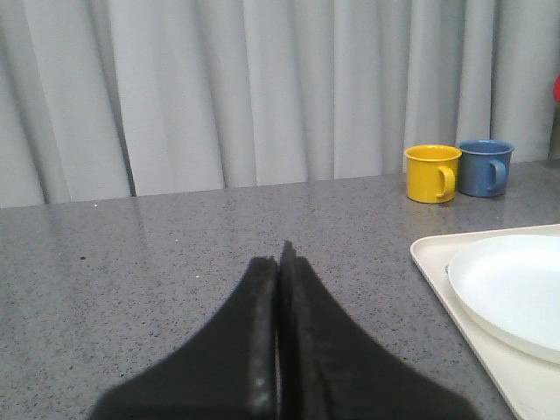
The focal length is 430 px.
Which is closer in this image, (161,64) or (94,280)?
(94,280)

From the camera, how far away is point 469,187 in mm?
642

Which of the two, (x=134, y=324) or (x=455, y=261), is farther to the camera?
(x=455, y=261)

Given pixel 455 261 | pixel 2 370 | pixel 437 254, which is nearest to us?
pixel 2 370

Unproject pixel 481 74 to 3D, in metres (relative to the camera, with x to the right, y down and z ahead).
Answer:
(0.328, -0.189, 0.706)

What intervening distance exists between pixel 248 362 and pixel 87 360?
0.365m

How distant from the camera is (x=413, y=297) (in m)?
0.421

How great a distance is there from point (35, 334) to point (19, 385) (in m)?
0.069

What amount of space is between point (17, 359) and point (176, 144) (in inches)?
16.16

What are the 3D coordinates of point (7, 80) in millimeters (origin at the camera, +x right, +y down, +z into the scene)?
(-429, -174, 679)

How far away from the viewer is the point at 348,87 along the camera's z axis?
2.298 ft

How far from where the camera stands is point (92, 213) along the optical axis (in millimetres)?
694

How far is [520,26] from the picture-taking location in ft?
2.239

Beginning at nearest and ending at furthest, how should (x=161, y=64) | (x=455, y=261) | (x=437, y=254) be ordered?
(x=455, y=261)
(x=437, y=254)
(x=161, y=64)

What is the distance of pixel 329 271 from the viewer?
0.475m

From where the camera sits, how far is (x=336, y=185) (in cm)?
73.3

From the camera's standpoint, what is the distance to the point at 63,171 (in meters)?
0.737

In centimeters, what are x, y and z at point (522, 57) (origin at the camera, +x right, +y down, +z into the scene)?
(39.0, -21.5, 69.7)

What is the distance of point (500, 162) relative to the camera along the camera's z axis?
604mm

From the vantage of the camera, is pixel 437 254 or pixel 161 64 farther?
pixel 161 64

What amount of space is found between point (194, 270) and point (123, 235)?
0.161 metres

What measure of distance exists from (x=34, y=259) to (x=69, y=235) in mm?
66

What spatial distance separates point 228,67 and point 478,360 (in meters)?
0.545
